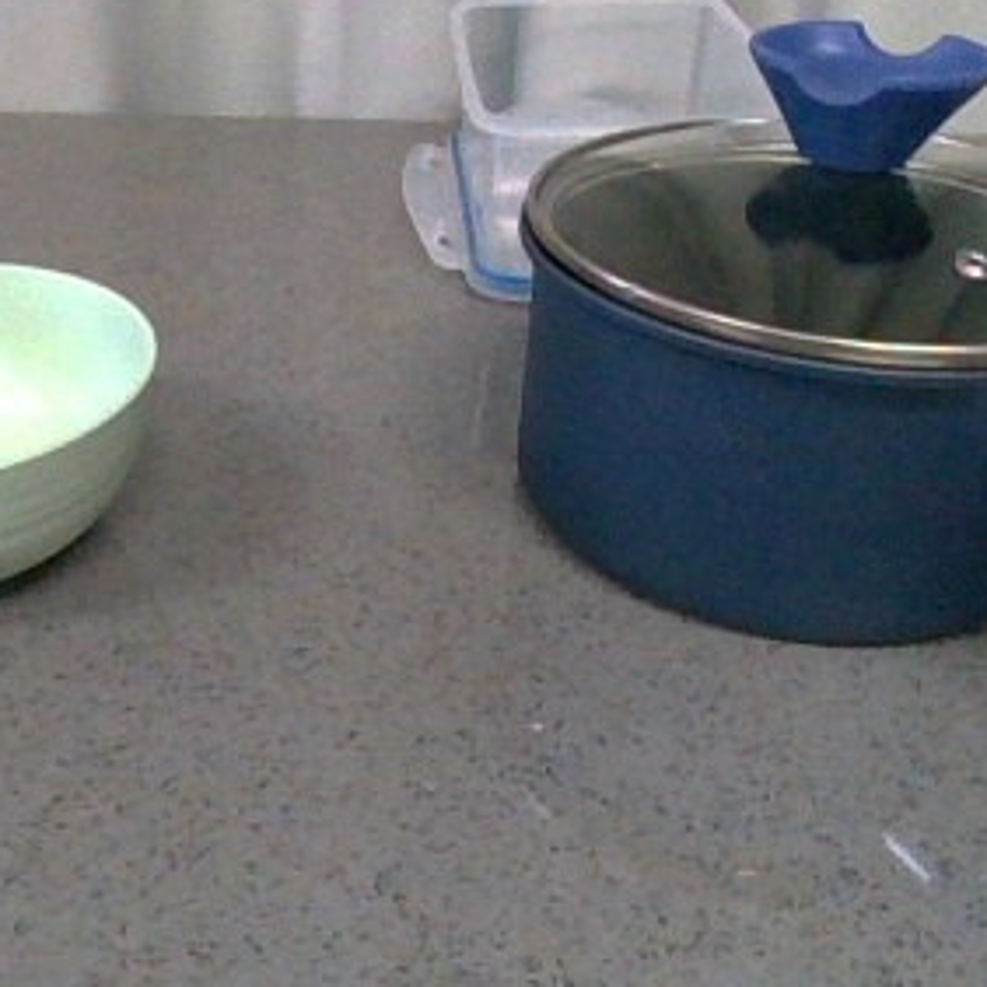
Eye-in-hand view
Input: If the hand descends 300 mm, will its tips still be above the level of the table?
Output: no
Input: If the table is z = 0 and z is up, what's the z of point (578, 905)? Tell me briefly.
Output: Measured up from the table, point (578, 905) is at 0 mm.
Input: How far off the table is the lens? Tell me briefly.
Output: The camera is 228 mm above the table.
